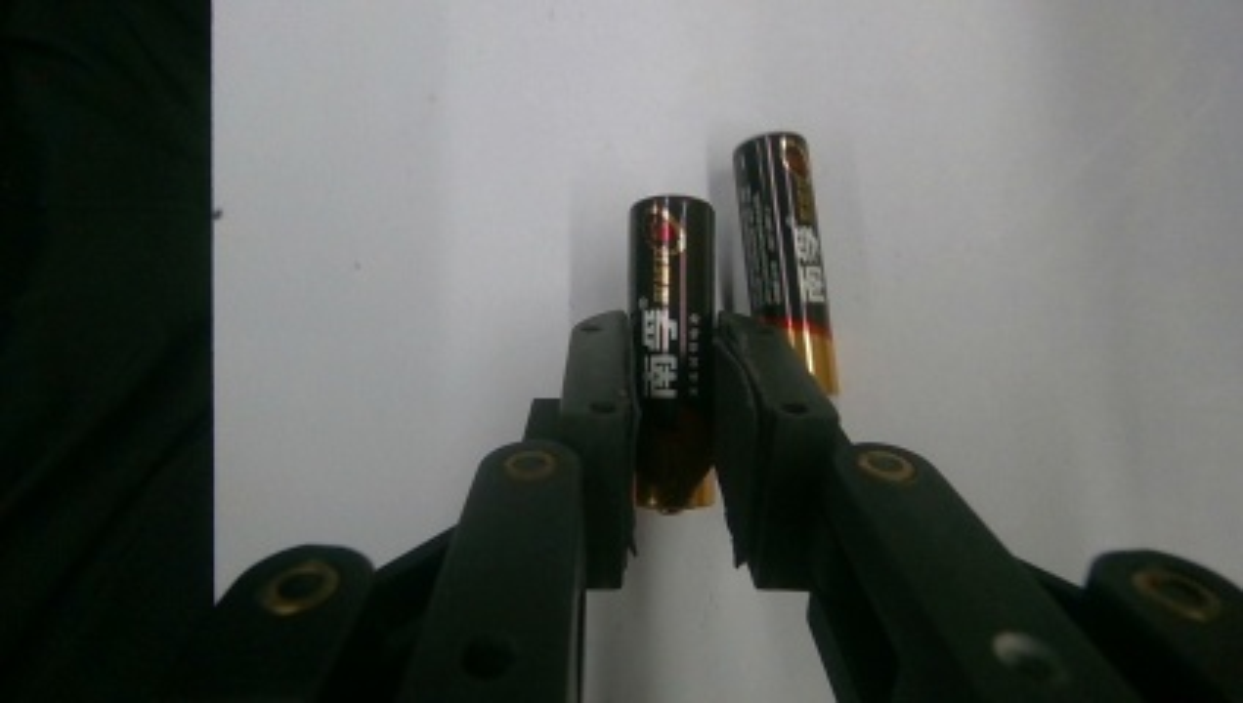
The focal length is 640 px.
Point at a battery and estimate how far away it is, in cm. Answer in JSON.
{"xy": [784, 253], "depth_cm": 11.3}
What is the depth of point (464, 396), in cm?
12.4
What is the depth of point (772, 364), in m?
0.09
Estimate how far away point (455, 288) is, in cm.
12.6
